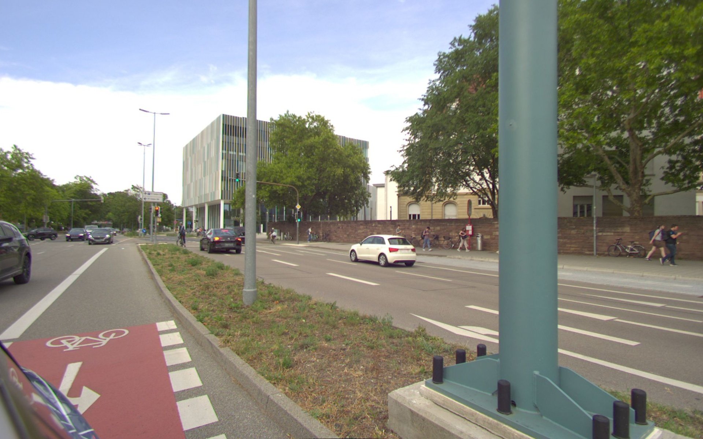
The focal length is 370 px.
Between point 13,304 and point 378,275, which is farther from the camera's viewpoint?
point 378,275

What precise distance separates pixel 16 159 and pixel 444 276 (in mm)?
65064

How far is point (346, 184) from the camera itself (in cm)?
4326

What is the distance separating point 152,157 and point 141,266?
81.8 feet

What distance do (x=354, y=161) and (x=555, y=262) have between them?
2865 centimetres

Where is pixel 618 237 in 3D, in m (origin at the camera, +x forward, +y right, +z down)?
(20.22, 15.08, 1.04)

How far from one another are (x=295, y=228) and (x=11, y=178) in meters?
39.0

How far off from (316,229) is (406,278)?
29678 mm

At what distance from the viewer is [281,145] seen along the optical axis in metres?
49.0

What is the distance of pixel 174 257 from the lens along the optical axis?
1696 cm

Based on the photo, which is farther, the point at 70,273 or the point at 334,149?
the point at 334,149

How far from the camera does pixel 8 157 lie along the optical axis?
50566 millimetres

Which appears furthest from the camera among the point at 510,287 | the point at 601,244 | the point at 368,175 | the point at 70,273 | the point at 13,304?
the point at 368,175

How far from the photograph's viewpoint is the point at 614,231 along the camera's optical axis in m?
20.3

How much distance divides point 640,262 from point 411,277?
12.4m

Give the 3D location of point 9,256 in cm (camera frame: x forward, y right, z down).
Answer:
(860, -792, 87)

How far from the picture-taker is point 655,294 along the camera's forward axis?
10091mm

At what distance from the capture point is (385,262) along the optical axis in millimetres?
15980

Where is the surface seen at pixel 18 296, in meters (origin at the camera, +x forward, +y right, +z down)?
(7.89, -7.07, 1.64)

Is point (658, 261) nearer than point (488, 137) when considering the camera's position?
Yes

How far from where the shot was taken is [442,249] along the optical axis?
28.2m

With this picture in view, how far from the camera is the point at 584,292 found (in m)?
10.1

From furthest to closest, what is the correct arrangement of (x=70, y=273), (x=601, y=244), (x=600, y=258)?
1. (x=601, y=244)
2. (x=600, y=258)
3. (x=70, y=273)
